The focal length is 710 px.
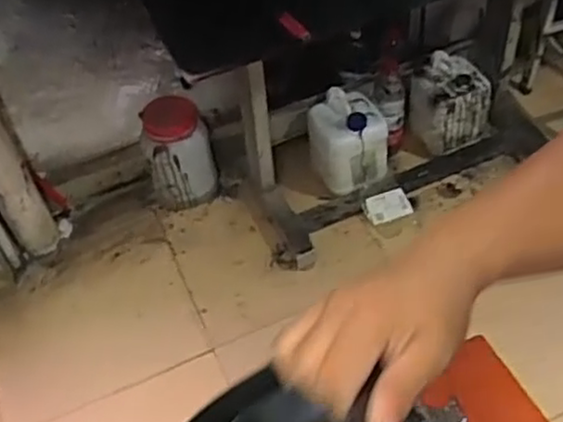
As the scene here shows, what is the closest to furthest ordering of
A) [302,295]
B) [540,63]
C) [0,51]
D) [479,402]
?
[479,402] < [0,51] < [302,295] < [540,63]

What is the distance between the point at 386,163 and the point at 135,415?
35.71 inches

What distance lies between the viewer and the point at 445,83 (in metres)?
1.88

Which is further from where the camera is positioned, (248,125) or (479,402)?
(248,125)

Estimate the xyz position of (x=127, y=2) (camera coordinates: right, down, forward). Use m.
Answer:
(-0.340, -0.462, 1.593)

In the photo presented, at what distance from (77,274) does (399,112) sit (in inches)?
37.48

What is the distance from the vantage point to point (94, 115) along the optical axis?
72.05 inches

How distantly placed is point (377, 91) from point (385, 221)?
35.2 centimetres

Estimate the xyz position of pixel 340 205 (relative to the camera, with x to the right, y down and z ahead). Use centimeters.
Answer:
(16.0, -1.5, 191.7)

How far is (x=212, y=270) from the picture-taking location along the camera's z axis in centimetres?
185.1

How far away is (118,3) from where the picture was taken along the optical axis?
5.179 ft

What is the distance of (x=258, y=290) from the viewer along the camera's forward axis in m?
1.79

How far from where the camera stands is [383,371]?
0.38m

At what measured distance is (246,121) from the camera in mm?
2041

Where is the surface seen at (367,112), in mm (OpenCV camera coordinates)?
(225, -256, 1850)

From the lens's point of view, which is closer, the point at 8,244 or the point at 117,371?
the point at 117,371

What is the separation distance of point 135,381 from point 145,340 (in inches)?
4.44

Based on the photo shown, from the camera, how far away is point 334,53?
6.369 ft

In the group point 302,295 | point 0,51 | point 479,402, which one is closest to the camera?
point 479,402

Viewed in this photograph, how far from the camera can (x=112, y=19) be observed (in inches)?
64.16

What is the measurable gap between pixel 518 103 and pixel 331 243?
2.420 feet

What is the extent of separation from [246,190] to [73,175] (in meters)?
0.47

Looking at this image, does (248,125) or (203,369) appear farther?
(248,125)
